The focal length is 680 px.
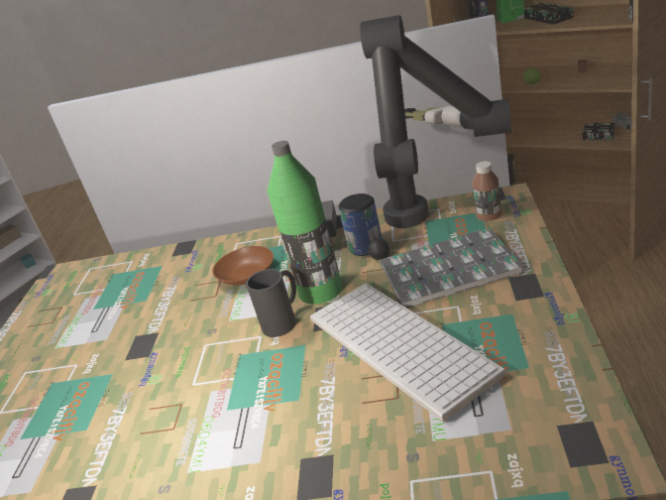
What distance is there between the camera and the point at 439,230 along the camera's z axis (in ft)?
4.623

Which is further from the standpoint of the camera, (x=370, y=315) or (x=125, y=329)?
(x=125, y=329)

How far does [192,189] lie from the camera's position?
6.328 feet

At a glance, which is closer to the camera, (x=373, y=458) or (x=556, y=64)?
(x=373, y=458)

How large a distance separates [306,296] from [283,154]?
281mm

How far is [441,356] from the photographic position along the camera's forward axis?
3.466 feet

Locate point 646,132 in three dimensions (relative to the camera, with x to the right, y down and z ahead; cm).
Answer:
(99.7, -37.3, 212.5)

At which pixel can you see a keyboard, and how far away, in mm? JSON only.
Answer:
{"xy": [408, 350], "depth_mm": 1087}

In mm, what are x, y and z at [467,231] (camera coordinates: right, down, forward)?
(276, -37, 1382)

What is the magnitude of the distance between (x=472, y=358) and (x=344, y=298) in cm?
29.7

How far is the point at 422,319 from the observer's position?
3.769 ft

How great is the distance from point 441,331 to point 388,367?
0.377ft

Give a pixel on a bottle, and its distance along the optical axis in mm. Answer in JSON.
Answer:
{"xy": [302, 228], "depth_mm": 1196}

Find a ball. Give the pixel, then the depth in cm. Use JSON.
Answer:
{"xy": [379, 249], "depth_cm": 133.6}

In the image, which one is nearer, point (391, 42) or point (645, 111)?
point (391, 42)

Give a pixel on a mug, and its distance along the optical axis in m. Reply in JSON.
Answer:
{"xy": [273, 301], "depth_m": 1.182}

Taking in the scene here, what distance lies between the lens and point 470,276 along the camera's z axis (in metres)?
1.225

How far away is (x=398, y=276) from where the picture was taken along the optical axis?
50.18 inches

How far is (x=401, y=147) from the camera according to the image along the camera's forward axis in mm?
1377

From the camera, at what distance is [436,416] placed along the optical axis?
971 mm

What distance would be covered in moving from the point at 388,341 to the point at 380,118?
1.663 feet
